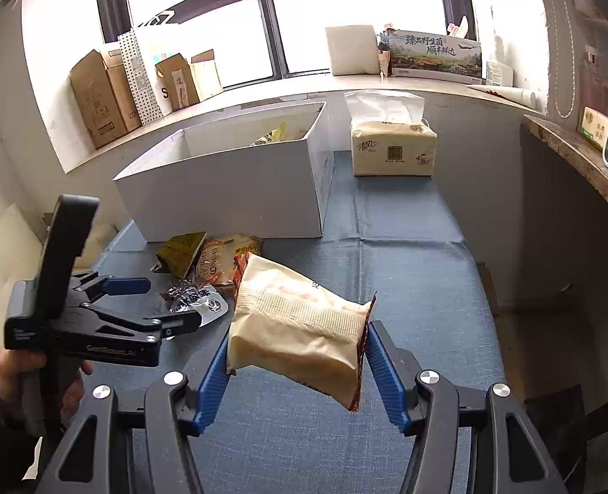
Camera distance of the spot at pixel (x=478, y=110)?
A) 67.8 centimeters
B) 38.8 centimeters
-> B) 38.8 centimeters
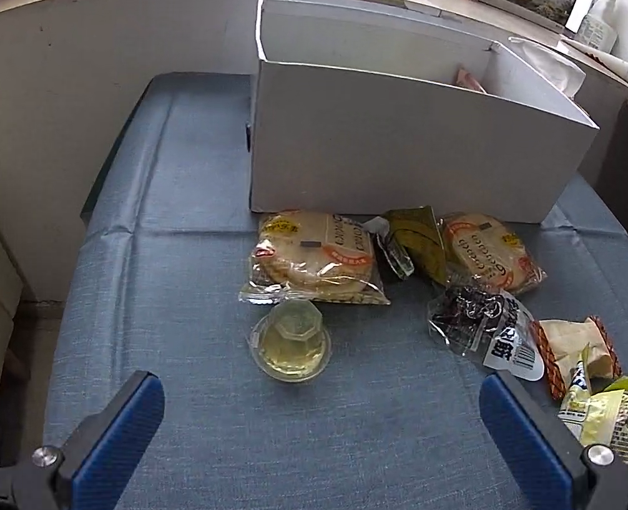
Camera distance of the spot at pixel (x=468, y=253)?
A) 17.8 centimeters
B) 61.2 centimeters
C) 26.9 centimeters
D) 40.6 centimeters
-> C) 26.9 centimeters
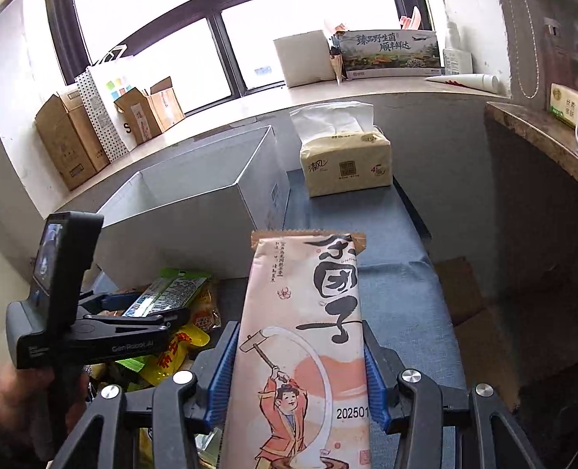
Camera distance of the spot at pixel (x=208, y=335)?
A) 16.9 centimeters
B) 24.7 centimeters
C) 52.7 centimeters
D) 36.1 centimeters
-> B) 24.7 centimeters
